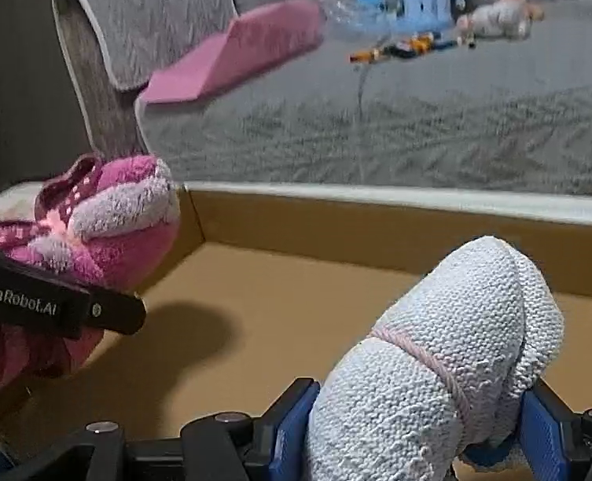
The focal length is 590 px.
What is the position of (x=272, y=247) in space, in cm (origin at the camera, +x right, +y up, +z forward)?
(-1.6, -0.4, 39.8)

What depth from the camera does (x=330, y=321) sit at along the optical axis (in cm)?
31.8

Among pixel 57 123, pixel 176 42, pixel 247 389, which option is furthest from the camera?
pixel 57 123

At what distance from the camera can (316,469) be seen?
105 mm

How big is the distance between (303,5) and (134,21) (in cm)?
42.2

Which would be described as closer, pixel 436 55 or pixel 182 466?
pixel 182 466

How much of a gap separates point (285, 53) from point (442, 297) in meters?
1.246

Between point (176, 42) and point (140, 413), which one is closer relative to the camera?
point (140, 413)

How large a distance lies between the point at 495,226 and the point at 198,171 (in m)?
1.090

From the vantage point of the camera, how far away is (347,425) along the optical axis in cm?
10.6

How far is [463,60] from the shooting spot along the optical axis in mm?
1066

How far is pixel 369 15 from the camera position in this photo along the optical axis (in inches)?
51.33

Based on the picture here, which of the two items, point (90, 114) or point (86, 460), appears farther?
point (90, 114)

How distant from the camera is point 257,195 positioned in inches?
15.29

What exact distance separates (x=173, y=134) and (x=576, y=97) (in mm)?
859

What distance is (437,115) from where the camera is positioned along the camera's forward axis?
1.011m

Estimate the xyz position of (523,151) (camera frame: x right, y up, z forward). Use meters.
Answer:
(0.395, 0.160, 0.970)

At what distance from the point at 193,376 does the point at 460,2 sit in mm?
1288

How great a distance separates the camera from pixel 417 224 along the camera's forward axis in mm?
326

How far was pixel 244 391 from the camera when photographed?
0.285 m

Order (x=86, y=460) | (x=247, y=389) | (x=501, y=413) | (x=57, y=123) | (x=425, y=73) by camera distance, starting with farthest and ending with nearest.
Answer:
(x=57, y=123) → (x=425, y=73) → (x=247, y=389) → (x=501, y=413) → (x=86, y=460)

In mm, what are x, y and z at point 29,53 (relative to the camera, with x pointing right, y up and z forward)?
(-1103, 737, 2107)

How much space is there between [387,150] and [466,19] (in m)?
0.370
